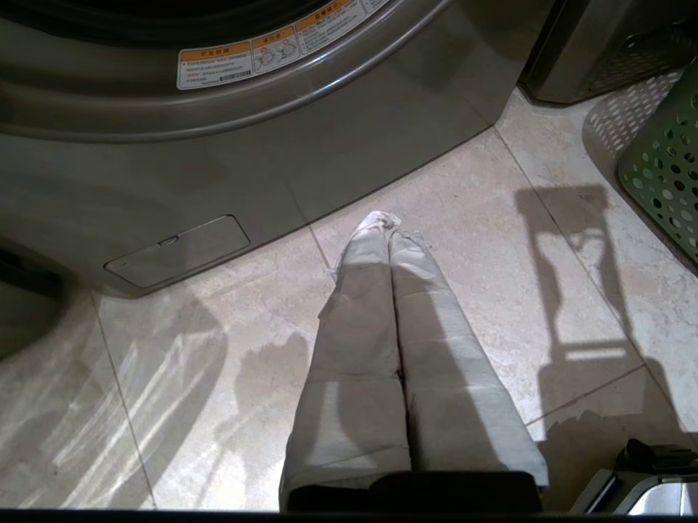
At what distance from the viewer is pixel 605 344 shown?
0.654m

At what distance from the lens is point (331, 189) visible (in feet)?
2.097

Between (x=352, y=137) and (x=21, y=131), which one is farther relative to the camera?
(x=352, y=137)

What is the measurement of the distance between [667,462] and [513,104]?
56.1 cm

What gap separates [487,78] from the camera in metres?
0.598

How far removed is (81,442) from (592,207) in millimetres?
803

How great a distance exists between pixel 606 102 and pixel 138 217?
72.6cm

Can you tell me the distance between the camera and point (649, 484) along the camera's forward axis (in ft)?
1.290

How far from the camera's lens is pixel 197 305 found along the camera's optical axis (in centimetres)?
68.2

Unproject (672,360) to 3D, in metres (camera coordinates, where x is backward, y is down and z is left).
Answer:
(-0.645, 0.135, -0.440)

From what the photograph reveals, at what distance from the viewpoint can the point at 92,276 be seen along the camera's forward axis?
0.561 meters

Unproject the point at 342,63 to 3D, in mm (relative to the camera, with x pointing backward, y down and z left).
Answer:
(-446, -186, 8)

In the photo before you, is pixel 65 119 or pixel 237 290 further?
pixel 237 290

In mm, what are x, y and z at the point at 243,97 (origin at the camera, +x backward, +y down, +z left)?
(-429, -149, 97)

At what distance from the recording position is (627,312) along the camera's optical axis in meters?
0.667

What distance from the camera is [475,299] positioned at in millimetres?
679

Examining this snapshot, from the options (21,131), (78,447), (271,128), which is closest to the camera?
(21,131)

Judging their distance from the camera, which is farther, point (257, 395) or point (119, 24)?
point (257, 395)

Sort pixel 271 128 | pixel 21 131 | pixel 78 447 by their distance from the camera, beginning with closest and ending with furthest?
1. pixel 21 131
2. pixel 271 128
3. pixel 78 447

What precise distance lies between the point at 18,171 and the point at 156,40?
0.149 metres

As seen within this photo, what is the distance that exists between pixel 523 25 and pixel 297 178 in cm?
30.9

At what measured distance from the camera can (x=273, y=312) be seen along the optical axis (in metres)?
0.678

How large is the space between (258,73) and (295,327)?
359 mm
